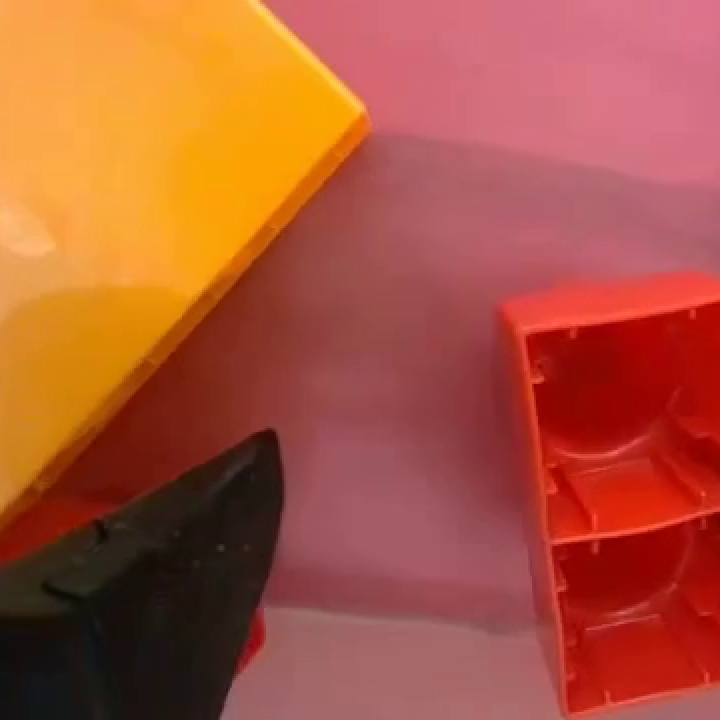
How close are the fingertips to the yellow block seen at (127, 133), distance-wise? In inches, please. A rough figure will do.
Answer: Approx. 3 in.
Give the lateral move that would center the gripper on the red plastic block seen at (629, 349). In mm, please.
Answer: Right by 18 mm.
